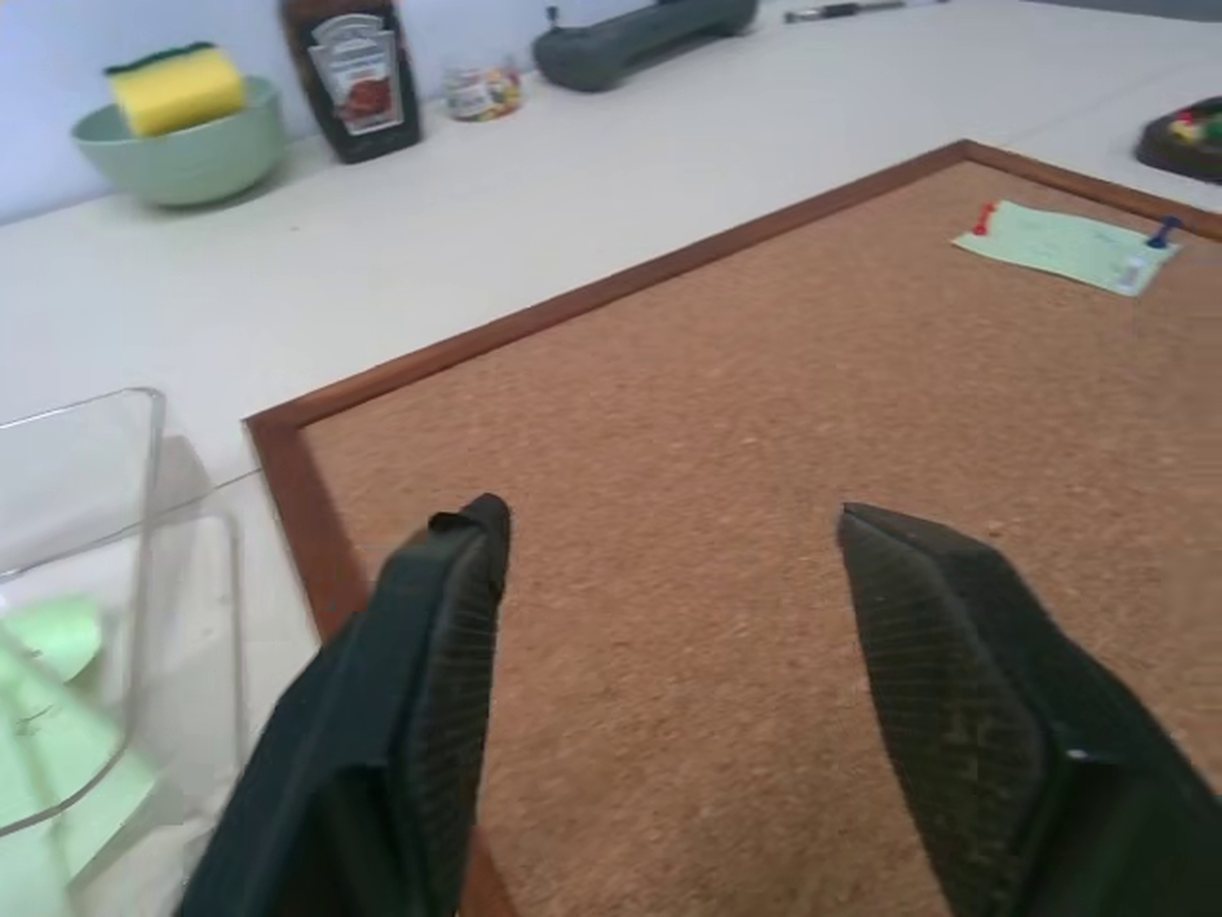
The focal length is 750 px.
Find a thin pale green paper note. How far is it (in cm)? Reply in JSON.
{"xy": [1104, 256], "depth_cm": 34.4}
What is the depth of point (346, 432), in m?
0.32
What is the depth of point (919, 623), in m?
0.08
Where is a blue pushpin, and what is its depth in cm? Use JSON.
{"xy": [1156, 239], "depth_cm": 34.8}
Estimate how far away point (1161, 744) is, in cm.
6.0
